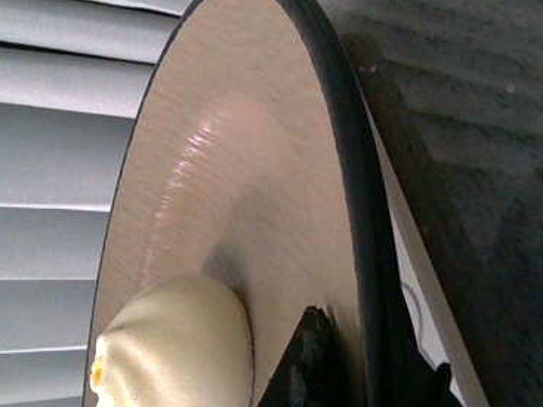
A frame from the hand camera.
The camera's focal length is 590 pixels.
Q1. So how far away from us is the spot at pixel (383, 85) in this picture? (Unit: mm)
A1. 275

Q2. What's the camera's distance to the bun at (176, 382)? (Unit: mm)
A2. 150

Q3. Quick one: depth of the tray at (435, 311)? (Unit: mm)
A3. 207

